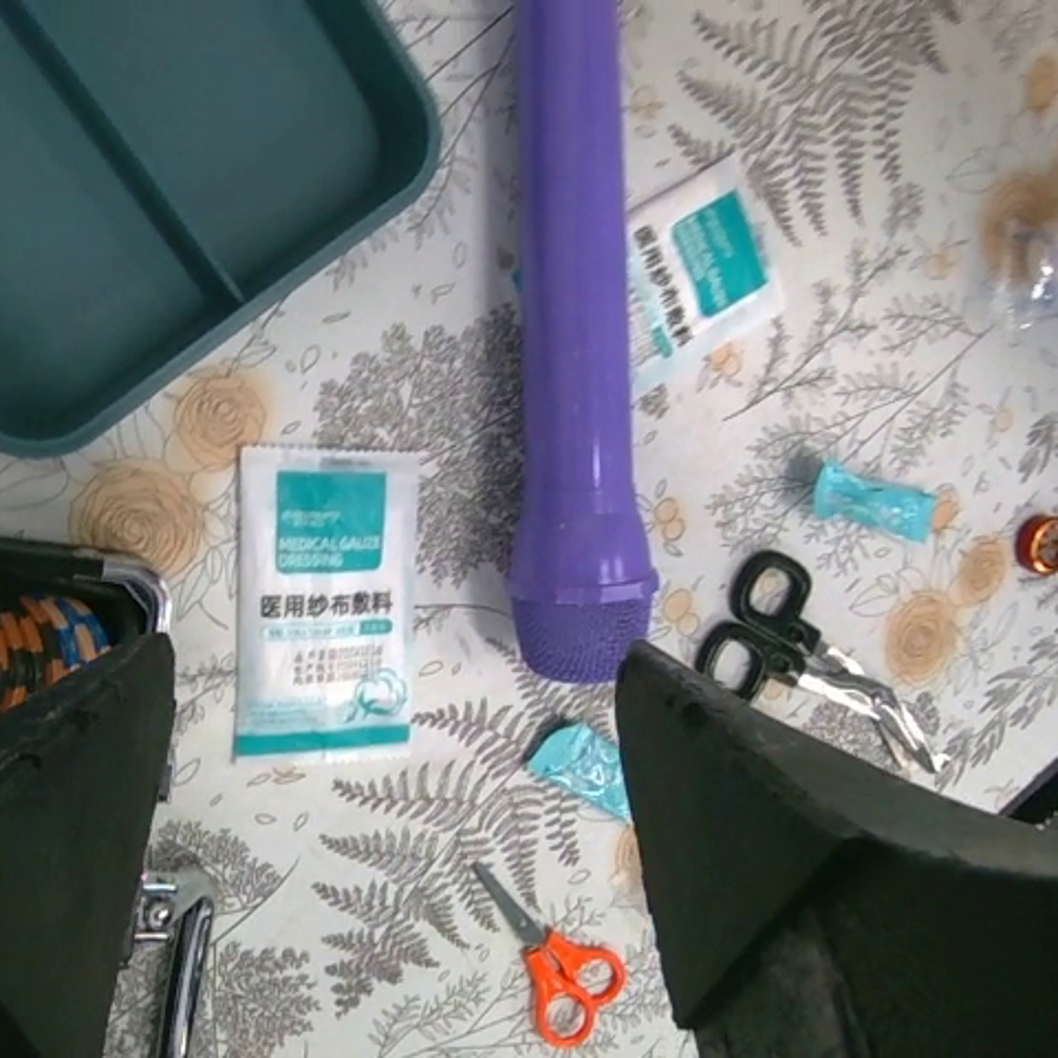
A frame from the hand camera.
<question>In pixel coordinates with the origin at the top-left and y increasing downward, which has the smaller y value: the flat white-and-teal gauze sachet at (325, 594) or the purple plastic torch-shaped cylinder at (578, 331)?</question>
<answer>the purple plastic torch-shaped cylinder</answer>
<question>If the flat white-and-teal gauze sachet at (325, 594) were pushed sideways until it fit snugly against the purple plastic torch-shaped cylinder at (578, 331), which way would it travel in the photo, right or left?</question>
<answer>right</answer>
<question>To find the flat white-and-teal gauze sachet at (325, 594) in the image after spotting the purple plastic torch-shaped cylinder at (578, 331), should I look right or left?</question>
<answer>left</answer>
